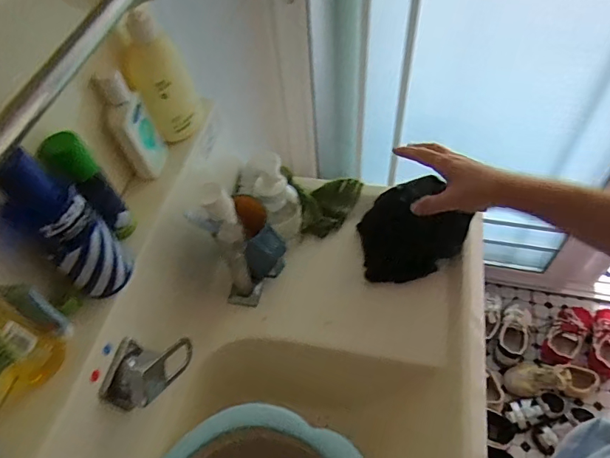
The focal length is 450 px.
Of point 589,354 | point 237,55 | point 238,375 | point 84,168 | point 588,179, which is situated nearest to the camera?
point 84,168

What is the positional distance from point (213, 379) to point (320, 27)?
0.746 metres

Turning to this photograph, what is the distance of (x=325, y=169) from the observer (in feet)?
4.168

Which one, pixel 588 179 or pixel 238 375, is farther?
pixel 588 179

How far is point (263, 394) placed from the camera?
63.7 centimetres

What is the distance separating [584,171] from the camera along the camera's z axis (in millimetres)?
1147

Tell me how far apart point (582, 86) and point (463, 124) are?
27.2 cm

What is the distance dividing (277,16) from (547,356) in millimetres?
1188

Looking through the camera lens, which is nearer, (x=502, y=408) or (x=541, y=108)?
(x=541, y=108)

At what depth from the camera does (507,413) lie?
1258mm

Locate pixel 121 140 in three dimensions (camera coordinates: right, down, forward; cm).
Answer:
(-19.9, -9.6, 49.1)

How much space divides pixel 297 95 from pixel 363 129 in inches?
7.86

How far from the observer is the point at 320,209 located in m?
0.677

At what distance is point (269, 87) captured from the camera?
3.635 feet

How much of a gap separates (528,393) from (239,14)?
1262mm

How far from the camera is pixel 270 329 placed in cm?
59.8

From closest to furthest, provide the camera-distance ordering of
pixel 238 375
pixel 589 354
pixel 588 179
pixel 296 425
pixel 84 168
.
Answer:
1. pixel 84 168
2. pixel 296 425
3. pixel 238 375
4. pixel 588 179
5. pixel 589 354

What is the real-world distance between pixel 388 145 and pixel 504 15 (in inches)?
16.42

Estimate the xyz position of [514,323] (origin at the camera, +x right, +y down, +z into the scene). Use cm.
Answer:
(64.0, 28.8, 138.1)

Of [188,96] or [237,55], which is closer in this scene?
[188,96]

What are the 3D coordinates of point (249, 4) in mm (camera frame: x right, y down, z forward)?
(-114, -464, 933)

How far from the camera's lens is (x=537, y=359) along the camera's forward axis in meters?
1.344

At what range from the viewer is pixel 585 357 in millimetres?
1304
